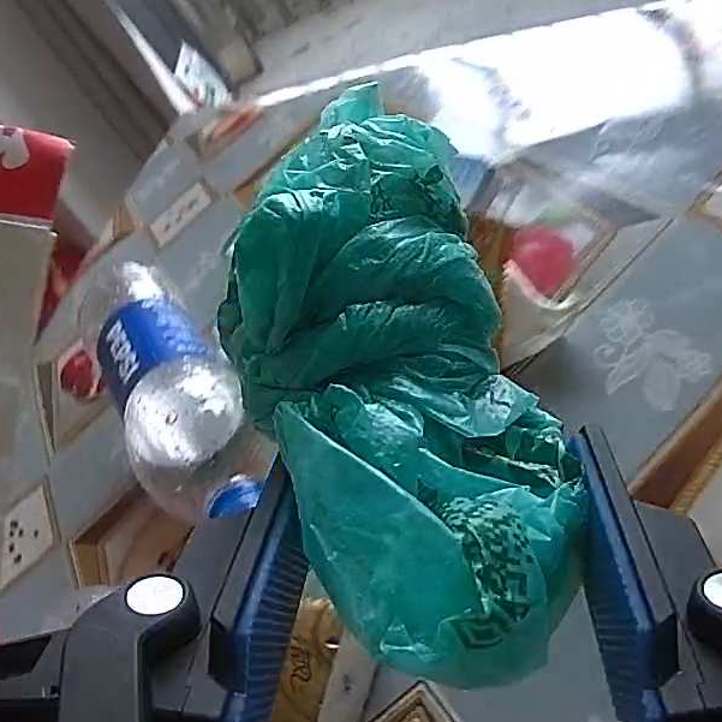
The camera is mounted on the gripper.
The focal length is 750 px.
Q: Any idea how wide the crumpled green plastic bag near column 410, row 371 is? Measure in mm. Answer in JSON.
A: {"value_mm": 35}
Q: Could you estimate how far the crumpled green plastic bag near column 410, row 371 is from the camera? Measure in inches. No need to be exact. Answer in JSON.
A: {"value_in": 4}
